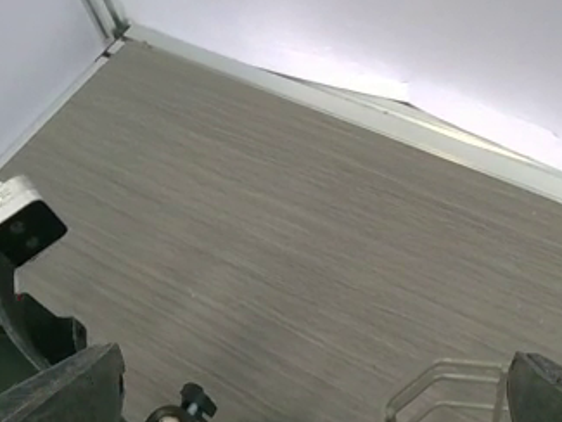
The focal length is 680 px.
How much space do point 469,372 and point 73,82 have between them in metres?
0.570

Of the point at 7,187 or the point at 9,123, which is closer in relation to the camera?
the point at 7,187

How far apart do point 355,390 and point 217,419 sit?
11.0 cm

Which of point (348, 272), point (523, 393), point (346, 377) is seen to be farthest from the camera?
point (348, 272)

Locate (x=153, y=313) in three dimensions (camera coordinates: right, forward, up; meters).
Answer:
(-0.110, 0.585, -0.089)

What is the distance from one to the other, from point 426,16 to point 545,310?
0.867 ft

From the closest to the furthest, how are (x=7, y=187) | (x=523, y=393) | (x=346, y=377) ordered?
(x=523, y=393)
(x=7, y=187)
(x=346, y=377)

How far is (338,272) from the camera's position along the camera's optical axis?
57.1 cm

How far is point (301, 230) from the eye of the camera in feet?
1.981

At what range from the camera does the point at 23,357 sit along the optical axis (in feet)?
1.071

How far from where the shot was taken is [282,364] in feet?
1.746

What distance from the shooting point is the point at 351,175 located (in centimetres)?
62.9

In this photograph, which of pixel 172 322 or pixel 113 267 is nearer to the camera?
pixel 172 322

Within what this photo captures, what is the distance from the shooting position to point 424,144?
0.638 m

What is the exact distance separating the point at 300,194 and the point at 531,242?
0.686 ft

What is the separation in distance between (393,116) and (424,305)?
215mm

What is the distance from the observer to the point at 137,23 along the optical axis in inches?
33.97

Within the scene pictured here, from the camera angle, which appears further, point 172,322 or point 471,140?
point 471,140

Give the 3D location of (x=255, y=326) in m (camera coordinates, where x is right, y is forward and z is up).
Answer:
(-0.021, 0.558, -0.096)

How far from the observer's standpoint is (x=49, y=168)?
0.712m

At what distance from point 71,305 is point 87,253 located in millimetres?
54

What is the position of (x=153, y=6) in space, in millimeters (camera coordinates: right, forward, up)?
(-145, 816, 233)

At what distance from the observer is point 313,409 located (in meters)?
0.504
